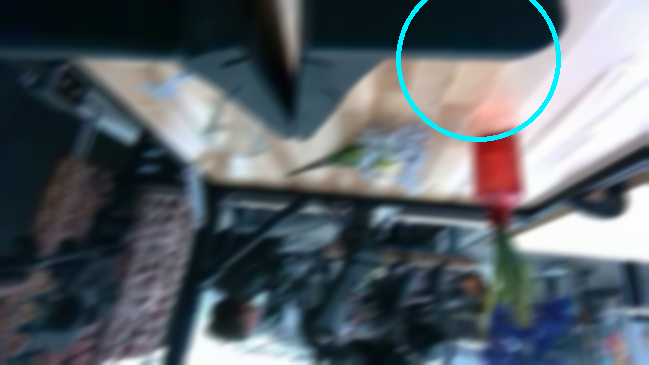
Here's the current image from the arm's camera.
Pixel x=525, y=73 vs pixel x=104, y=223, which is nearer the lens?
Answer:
pixel x=525, y=73
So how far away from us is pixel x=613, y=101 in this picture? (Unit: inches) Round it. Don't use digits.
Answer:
fourteen inches
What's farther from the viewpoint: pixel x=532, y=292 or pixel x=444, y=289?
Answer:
pixel x=444, y=289
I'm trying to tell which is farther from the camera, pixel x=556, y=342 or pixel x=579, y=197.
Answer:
pixel x=579, y=197
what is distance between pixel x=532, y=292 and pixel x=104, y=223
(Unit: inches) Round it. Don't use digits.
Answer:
thirty-five inches
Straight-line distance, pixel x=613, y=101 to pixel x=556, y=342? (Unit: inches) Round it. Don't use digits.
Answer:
eleven inches
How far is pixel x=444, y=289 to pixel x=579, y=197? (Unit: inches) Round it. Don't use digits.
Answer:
twelve inches
